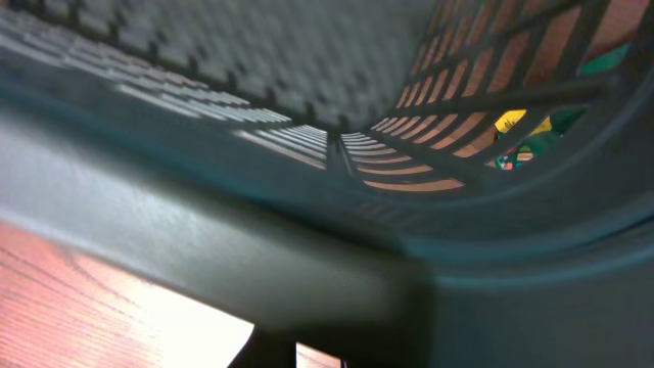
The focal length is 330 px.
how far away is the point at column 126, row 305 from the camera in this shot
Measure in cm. About 33.8 cm.
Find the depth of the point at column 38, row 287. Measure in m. About 0.338 m.
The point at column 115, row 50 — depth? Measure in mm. About 280 mm.
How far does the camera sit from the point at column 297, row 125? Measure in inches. About 11.1 in.
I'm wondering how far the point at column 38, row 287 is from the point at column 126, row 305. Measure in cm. About 9.2 cm.
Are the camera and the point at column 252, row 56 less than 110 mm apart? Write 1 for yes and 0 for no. 0
